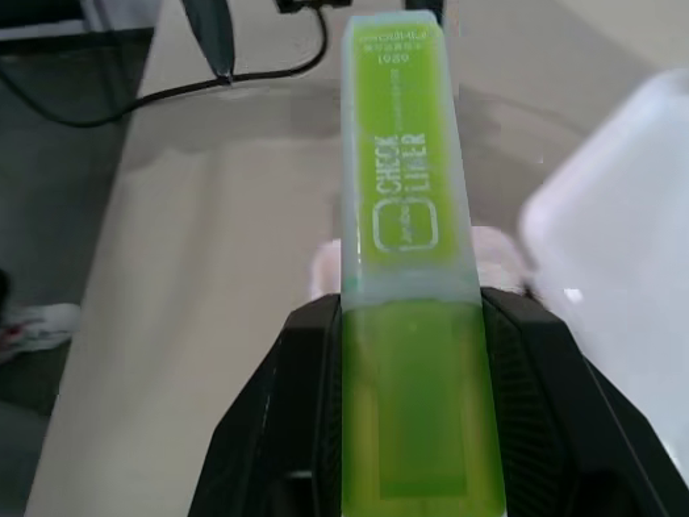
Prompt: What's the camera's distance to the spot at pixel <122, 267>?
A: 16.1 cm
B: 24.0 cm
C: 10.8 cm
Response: B

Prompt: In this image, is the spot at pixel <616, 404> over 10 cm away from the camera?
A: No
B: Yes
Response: A

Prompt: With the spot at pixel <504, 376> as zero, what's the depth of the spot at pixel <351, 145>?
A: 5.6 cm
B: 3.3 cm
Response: B

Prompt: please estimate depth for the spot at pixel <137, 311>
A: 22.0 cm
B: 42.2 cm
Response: A

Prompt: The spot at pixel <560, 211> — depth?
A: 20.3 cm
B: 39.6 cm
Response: A

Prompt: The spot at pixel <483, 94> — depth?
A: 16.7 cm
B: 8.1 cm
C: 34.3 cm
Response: C

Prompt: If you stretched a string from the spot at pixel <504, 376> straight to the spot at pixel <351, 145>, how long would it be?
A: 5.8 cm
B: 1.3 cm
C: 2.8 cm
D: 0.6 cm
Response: A

